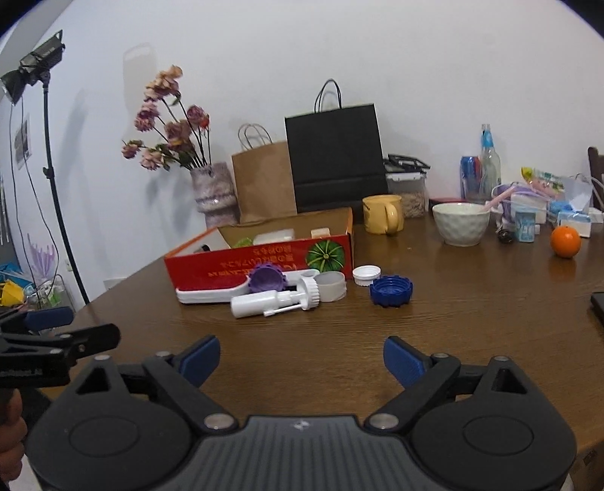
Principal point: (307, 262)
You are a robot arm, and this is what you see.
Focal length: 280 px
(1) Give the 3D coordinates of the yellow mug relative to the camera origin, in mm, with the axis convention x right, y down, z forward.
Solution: [177, -139, 604]
